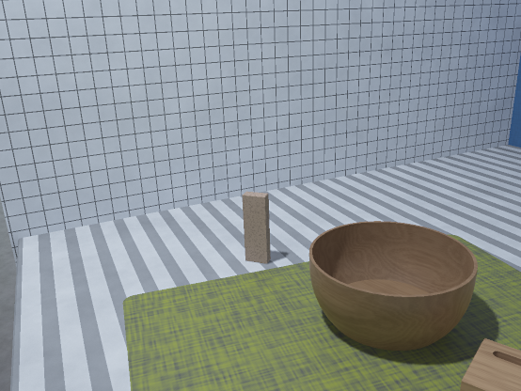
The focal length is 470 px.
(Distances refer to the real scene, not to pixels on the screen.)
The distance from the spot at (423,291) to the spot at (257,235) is 0.200 meters.
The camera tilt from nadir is 70°.
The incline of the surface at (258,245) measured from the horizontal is 90°.
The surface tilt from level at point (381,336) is 67°.
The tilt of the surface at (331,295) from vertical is 4°.
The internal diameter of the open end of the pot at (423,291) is 0.150 meters.
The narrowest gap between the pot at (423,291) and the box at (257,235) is 0.087 meters.
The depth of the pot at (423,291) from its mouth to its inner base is 0.063 meters.
